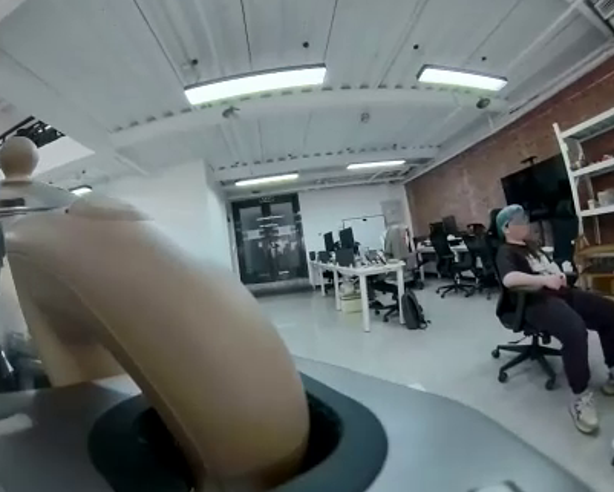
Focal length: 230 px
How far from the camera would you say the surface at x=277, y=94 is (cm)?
Close to 238.8 centimeters.
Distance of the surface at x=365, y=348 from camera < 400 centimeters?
yes
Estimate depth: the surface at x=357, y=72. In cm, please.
About 224.3 centimeters.
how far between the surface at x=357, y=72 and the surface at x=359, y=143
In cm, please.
Around 196.4 centimeters.
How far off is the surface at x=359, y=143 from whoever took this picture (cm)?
The camera is 417.0 centimeters from the surface at x=359, y=143.
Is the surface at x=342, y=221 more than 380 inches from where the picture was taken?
no
